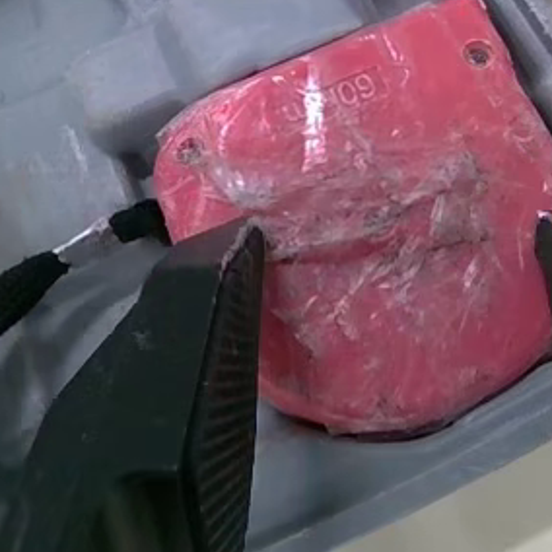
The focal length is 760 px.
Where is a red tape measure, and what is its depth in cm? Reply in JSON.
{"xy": [362, 150], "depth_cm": 10.9}
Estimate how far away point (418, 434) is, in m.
0.099
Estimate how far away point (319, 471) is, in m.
0.100
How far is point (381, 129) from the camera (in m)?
0.111
